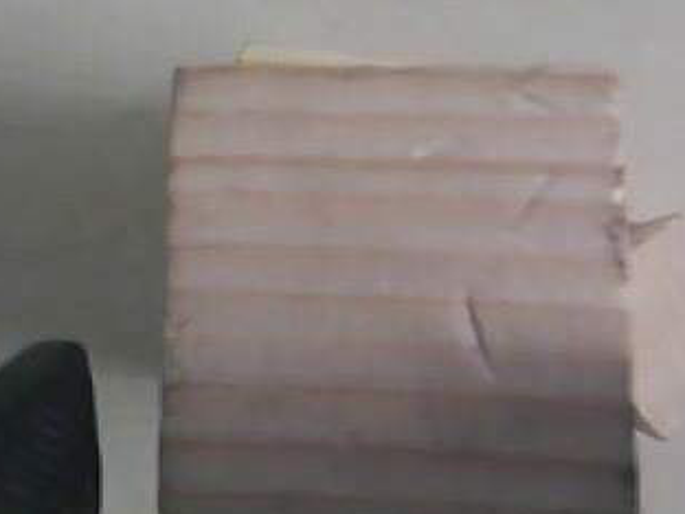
How far does the camera sit from point (633, 14)?
(a) 74.2 centimetres
(b) 47.8 centimetres
(c) 30.7 centimetres
(c) 30.7 centimetres
Tell me how far into the scene point (308, 273) sits, measured from the camera.
(a) 10.8 centimetres
(b) 19.1 centimetres
(c) 33.8 centimetres
(d) 59.6 centimetres
(a) 10.8 centimetres
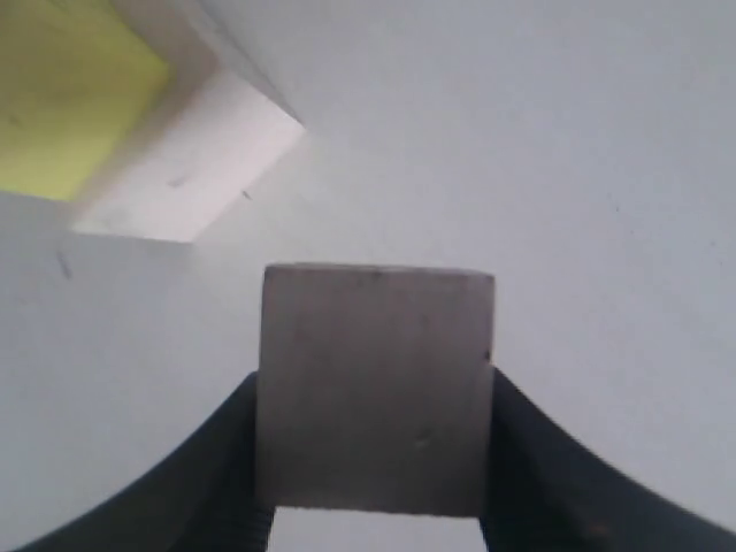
How far does the camera sit from point (208, 468)?
(a) 2.4 centimetres
(b) 8.2 centimetres
(c) 1.3 centimetres
(d) 4.4 centimetres
(b) 8.2 centimetres
Tell me how far into the scene point (591, 213) sits, measured from the camera.
(a) 23.7 centimetres
(b) 14.0 centimetres
(a) 23.7 centimetres
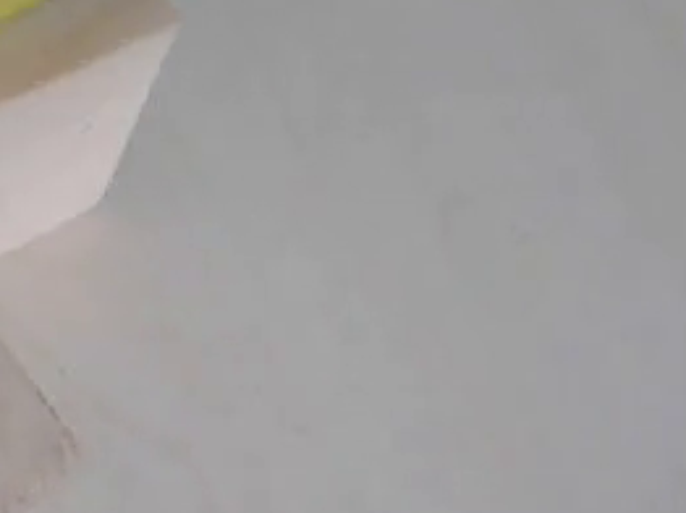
How far does the camera sit from point (113, 61)?
(a) 11.9 centimetres
(b) 17.7 centimetres
(c) 7.9 centimetres
(d) 26.4 centimetres
(b) 17.7 centimetres
Tell me how far into the scene point (627, 336) sits, measured from the camera.
(a) 14.1 centimetres
(b) 27.7 centimetres
(c) 19.8 centimetres
(b) 27.7 centimetres
